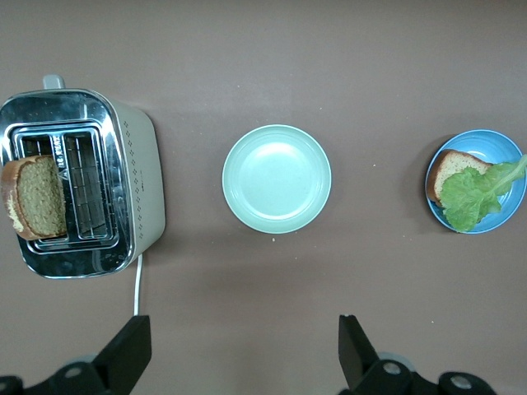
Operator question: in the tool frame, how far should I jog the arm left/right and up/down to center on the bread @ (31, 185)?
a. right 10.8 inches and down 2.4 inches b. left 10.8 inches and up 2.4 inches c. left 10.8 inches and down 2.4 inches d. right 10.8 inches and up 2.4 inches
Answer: b
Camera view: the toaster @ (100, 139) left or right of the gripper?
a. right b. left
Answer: b
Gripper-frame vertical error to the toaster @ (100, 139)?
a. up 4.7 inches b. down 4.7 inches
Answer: a
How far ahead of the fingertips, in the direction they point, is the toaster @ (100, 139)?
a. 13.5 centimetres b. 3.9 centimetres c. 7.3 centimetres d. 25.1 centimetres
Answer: d
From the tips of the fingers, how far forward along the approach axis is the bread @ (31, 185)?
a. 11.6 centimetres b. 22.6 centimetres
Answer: b
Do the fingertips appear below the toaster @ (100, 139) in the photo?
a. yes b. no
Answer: a
